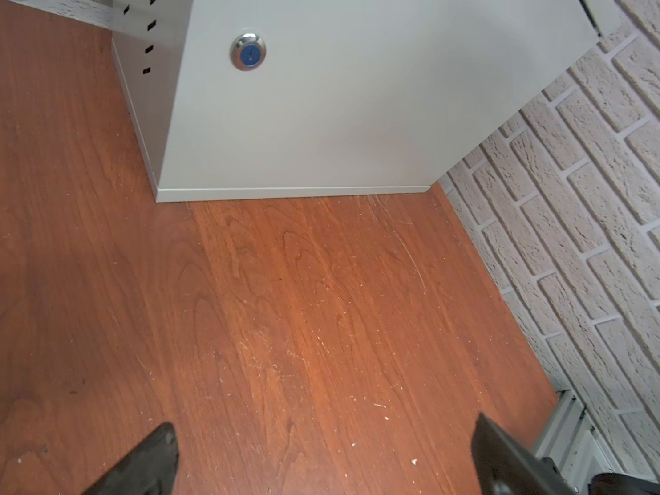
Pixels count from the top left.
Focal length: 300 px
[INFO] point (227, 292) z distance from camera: 32 centimetres
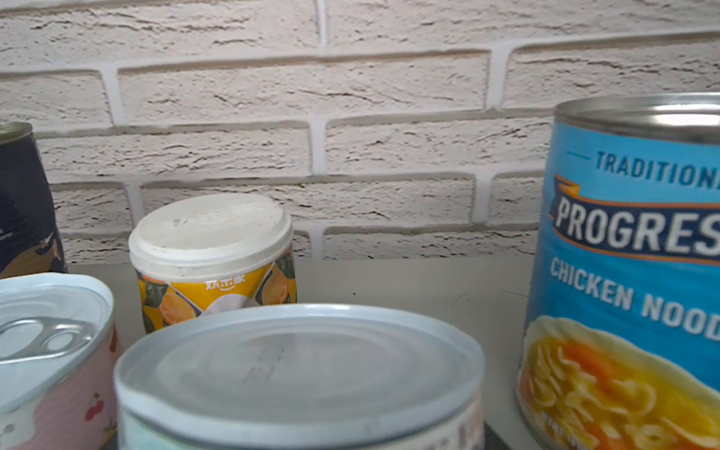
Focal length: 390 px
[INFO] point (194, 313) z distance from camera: 14 centimetres
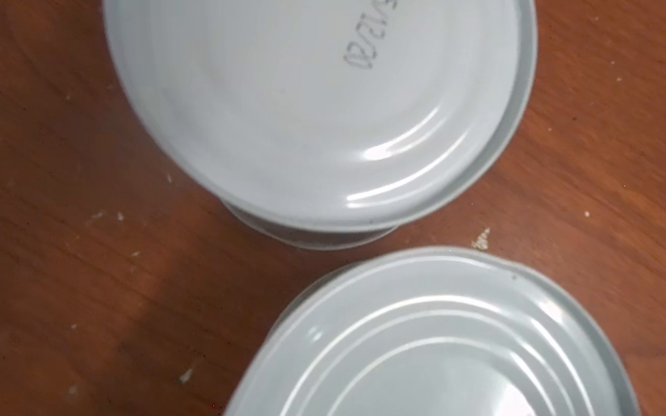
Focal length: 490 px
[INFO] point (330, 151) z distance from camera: 9 centimetres
